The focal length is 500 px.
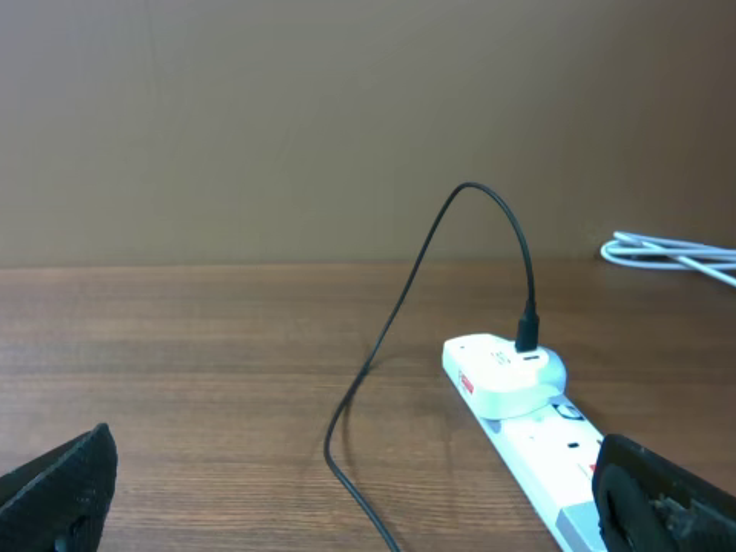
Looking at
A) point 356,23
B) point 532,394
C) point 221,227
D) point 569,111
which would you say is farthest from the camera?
point 221,227

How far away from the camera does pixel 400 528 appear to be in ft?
0.941

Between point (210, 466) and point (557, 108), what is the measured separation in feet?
1.652

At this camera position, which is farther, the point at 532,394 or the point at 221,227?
the point at 221,227

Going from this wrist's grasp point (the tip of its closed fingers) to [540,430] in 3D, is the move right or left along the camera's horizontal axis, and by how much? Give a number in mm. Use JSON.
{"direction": "right", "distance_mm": 113}

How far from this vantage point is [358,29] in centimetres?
51.9

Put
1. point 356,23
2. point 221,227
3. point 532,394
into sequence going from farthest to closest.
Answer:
1. point 221,227
2. point 356,23
3. point 532,394

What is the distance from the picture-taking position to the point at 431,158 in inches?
22.87

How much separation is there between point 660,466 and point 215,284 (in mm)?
549

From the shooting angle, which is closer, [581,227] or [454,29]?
[454,29]

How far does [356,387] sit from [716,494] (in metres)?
0.344

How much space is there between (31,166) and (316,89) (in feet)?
1.150

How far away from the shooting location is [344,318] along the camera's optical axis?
19.90 inches

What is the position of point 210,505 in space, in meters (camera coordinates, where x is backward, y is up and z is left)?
(-0.301, -0.140, 0.096)

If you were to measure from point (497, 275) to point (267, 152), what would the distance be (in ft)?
1.000

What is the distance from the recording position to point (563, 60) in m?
0.538

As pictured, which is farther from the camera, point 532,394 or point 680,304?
point 680,304

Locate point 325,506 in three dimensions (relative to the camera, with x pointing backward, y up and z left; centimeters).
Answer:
(-30.0, -14.0, 2.6)

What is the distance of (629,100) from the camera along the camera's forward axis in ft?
1.830

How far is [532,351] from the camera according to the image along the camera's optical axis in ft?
1.143

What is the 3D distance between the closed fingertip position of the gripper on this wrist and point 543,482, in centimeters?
23.4

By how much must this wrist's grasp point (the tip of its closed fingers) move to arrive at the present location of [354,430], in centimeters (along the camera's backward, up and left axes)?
(-26.5, -7.7, 0.7)

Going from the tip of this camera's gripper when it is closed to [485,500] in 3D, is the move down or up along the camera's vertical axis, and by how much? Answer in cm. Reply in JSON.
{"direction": "down", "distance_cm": 10.2}

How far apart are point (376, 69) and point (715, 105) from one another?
0.383 m

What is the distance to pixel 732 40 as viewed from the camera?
0.533m

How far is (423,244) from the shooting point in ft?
2.015

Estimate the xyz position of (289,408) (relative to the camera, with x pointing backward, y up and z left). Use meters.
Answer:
(-0.381, -0.102, 0.061)
